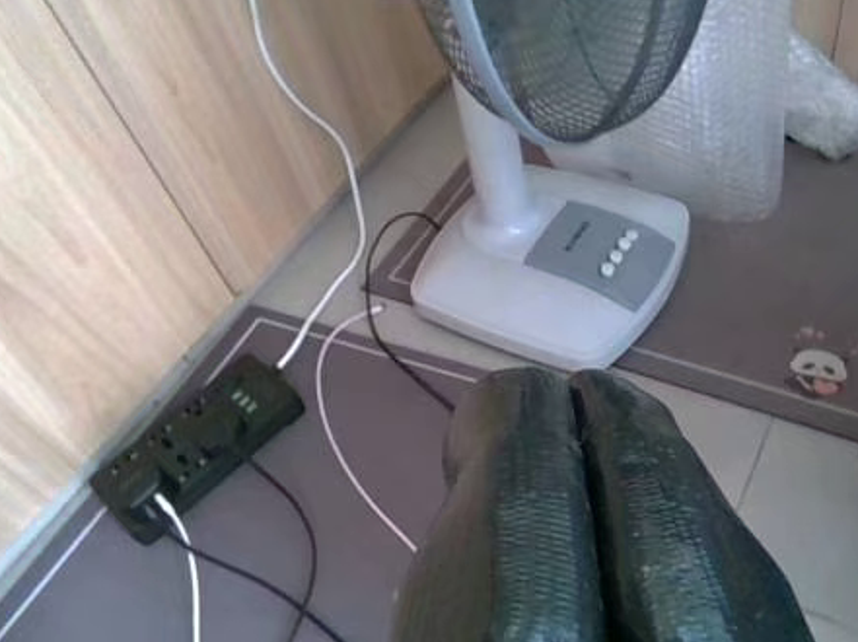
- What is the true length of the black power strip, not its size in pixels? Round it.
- 20 cm
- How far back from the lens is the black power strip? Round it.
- 74 cm
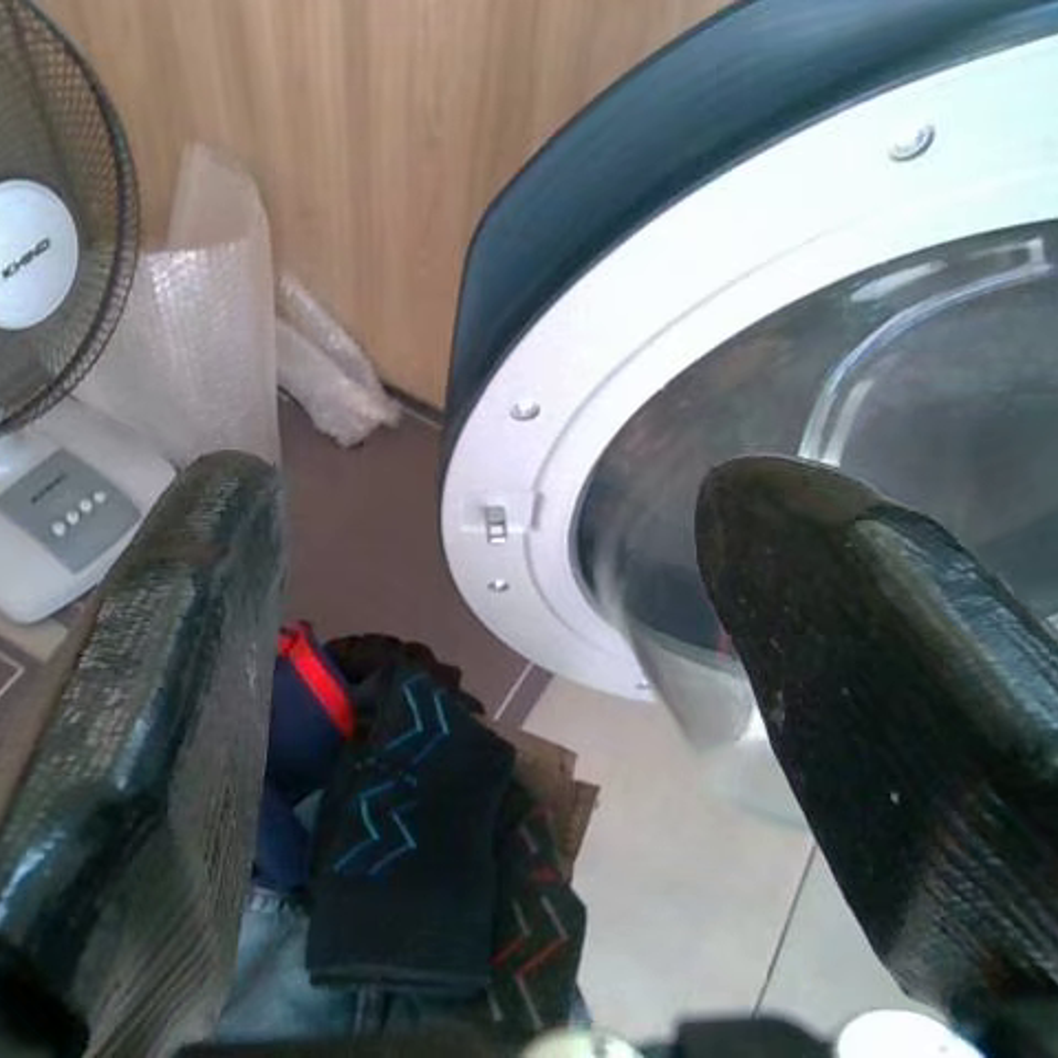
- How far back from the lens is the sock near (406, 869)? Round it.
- 42 cm
